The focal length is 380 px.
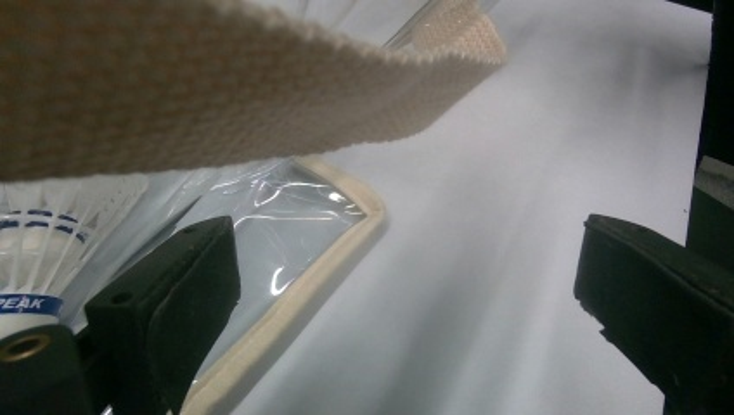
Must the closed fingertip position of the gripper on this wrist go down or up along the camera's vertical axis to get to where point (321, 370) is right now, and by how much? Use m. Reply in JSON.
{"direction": "down", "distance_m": 0.054}

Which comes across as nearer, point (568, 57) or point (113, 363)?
point (113, 363)

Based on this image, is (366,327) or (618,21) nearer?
(366,327)

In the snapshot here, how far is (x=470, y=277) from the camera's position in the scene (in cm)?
17.8

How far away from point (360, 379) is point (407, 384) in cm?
1.8

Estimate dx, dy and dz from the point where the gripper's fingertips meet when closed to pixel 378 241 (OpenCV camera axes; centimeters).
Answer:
(-0.4, 0.9, 7.1)

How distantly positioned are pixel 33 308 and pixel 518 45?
38.0cm

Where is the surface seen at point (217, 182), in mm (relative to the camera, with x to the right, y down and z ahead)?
(-79, -13, 197)

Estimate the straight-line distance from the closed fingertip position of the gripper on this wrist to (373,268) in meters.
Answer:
0.07

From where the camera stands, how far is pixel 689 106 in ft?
1.02

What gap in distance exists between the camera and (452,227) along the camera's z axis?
7.73 inches

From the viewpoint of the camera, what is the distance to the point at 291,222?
181 millimetres

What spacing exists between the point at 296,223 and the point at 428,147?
0.10m

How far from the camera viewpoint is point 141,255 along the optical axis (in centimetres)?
16.3

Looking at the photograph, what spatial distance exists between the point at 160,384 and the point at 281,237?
11.5 cm

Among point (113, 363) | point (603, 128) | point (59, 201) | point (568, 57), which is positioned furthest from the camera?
point (568, 57)

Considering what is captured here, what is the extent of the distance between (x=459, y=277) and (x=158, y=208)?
0.489 feet

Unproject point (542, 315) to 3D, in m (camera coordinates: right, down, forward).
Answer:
(0.079, 0.049, 0.169)

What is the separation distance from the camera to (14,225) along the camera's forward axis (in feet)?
0.42

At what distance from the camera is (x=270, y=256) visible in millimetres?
168

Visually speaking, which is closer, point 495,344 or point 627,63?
point 495,344

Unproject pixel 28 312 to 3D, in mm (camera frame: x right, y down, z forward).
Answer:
(-108, 33, 119)

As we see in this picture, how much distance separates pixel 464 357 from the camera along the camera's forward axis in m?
0.15

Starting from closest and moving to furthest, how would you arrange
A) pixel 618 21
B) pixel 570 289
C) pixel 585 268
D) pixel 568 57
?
pixel 585 268
pixel 570 289
pixel 568 57
pixel 618 21

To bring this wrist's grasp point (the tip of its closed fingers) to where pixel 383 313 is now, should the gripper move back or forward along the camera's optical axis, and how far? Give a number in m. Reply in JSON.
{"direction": "forward", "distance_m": 0.047}

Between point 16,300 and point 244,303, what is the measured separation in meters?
0.07

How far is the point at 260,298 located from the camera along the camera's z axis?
155 millimetres
